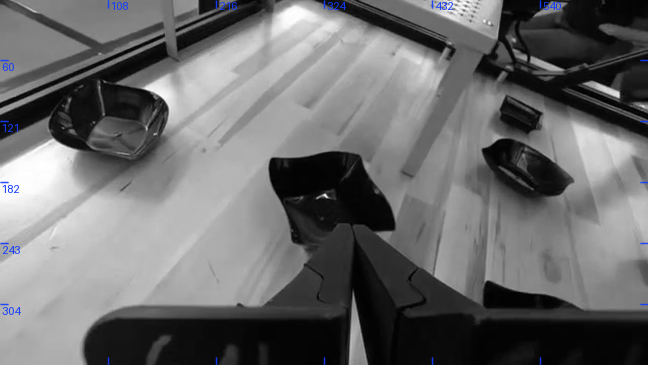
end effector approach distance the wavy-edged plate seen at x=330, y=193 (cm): 18.9
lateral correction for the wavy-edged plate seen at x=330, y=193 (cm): 0.7 left
